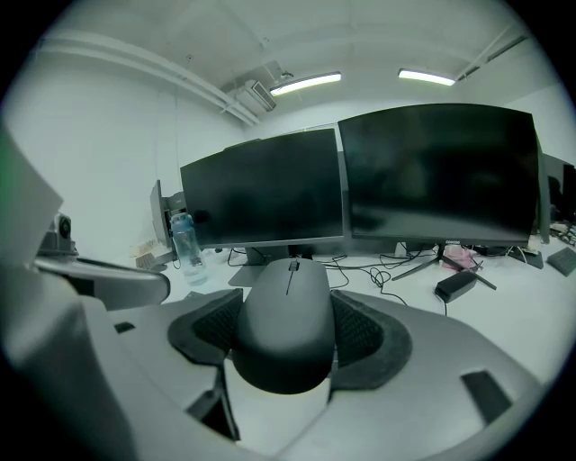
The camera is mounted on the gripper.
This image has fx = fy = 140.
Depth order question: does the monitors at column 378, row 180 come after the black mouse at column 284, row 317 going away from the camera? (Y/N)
Y

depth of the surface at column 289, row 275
99 mm

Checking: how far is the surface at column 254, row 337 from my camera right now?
64 mm

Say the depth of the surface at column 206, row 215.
437 mm

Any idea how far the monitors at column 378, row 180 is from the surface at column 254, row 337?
416 mm

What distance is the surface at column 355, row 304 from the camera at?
60 mm

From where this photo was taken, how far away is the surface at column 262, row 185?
385 mm

